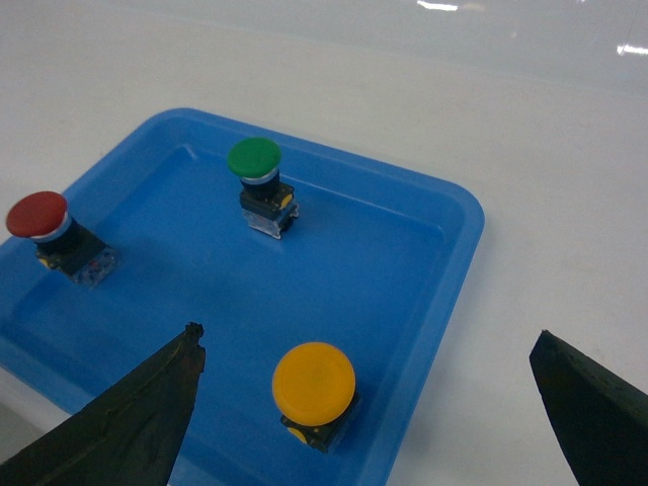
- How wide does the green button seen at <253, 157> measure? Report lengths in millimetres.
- 38 mm.
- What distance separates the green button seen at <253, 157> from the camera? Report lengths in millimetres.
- 282 mm.
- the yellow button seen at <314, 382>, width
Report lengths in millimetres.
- 38 mm.
